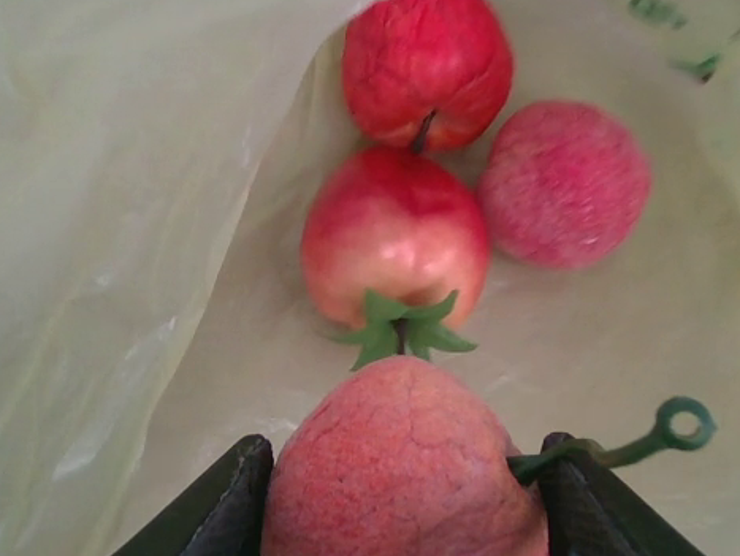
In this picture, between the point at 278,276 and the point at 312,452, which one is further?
the point at 278,276

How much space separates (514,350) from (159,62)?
16.7cm

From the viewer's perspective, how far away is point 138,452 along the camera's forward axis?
0.645 feet

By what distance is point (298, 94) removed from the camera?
0.782 feet

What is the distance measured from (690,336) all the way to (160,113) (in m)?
0.218

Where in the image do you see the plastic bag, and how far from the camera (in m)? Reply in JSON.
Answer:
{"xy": [57, 192], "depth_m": 0.208}

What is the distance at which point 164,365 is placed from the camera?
205 mm

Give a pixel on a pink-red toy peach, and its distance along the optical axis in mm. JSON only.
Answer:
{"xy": [404, 542], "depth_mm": 77}

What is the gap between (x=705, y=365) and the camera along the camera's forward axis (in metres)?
0.236

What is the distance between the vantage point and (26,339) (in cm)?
20.0

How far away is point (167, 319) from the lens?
209 millimetres

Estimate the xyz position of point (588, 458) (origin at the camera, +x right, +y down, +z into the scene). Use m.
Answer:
(0.029, 0.024, 0.082)

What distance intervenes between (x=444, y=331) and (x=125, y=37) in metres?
0.159

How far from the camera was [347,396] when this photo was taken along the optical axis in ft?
0.304

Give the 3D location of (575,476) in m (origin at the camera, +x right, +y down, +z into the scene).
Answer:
(0.027, 0.025, 0.079)

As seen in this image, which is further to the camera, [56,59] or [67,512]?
[56,59]

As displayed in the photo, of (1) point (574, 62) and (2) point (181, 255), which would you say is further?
(1) point (574, 62)

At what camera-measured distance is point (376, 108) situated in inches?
8.14

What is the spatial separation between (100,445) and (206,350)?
4.2 cm

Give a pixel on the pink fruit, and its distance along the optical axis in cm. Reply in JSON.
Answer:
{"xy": [404, 483], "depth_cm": 8.0}
